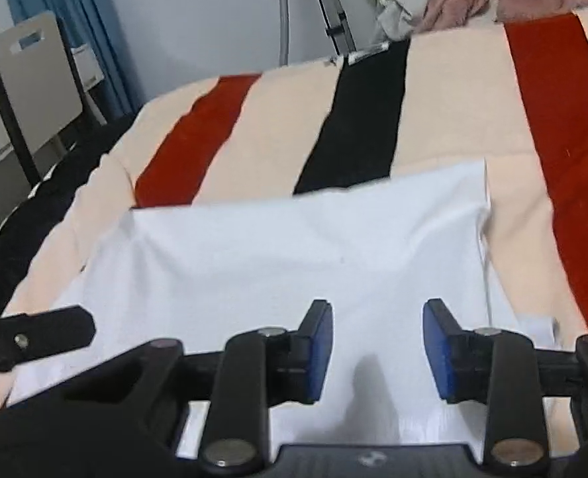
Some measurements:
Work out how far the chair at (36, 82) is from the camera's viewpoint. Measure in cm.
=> 122.9 centimeters.
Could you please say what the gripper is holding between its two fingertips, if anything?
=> Nothing, the fingertips are apart
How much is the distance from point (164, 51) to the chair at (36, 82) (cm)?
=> 69.0 centimeters.
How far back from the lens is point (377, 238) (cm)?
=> 24.0 centimeters.
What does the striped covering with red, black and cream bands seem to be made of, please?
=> It seems to be made of soft fabric.
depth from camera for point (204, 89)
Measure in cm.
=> 66.0 centimeters.
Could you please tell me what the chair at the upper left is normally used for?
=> Sitting on
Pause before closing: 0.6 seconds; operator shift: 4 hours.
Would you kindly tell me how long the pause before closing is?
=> 0.6 seconds
